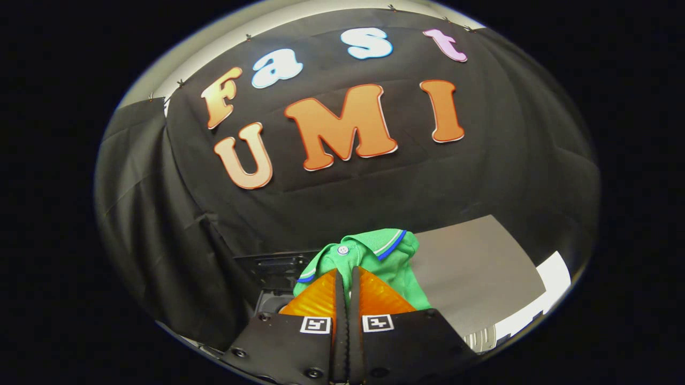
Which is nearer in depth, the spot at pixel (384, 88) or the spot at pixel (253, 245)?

spot at pixel (384, 88)

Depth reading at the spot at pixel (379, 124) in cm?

56.9

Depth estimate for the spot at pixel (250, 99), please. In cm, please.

54.8

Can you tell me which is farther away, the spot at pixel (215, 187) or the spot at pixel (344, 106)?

spot at pixel (215, 187)

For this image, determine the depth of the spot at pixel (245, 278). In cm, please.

88.3

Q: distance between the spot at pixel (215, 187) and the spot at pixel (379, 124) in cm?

91.0

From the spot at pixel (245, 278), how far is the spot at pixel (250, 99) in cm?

121.8

